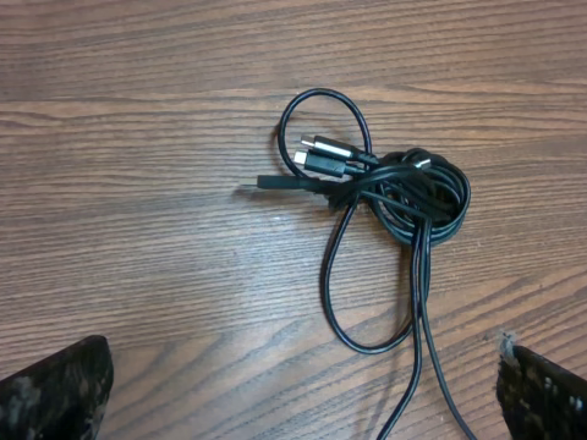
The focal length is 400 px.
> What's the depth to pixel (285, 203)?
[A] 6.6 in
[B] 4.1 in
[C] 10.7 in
C
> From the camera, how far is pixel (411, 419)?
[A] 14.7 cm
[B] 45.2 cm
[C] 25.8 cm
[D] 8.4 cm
C
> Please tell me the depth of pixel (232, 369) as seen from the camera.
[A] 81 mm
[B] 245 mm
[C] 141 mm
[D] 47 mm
B
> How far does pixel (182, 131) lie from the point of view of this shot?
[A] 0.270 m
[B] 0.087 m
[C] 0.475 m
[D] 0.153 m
A
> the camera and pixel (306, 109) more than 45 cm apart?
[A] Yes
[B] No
B
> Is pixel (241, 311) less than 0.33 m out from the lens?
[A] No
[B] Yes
B
